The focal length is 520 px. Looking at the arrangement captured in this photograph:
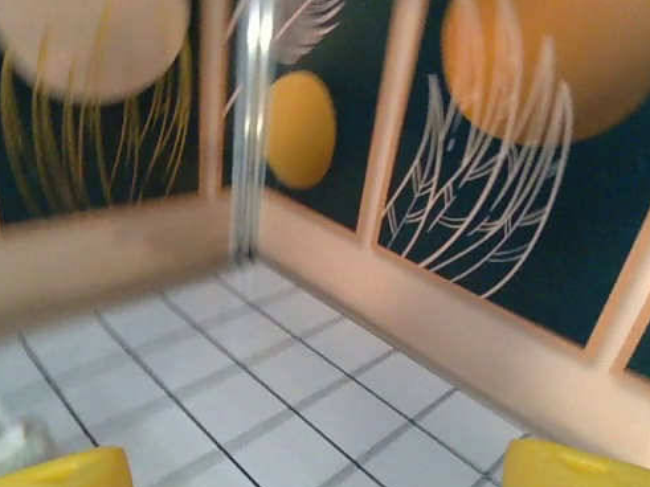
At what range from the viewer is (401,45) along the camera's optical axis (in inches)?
26.73

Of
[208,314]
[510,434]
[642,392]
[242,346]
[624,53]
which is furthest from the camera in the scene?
[208,314]

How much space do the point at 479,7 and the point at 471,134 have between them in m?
0.136

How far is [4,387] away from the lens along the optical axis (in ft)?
1.860

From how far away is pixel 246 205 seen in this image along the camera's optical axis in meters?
0.935

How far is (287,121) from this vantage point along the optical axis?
0.852 metres

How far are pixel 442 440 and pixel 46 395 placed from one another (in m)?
0.453

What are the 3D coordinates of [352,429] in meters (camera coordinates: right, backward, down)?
(0.032, -0.584, 0.212)

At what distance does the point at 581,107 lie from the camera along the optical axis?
54.9cm

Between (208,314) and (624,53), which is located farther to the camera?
(208,314)

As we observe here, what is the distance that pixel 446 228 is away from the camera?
0.687 m

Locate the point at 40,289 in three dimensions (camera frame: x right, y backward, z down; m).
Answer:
(-0.408, -0.726, 0.065)

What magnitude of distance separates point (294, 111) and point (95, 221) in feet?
1.137

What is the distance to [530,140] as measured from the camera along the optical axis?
59.2cm

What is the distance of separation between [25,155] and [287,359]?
0.427m

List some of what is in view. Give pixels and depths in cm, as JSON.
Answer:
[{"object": "dark patterned wall", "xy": [514, 154], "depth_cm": 60.8}]

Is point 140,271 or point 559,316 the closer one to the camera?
point 559,316

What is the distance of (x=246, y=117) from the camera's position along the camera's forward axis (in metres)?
0.865
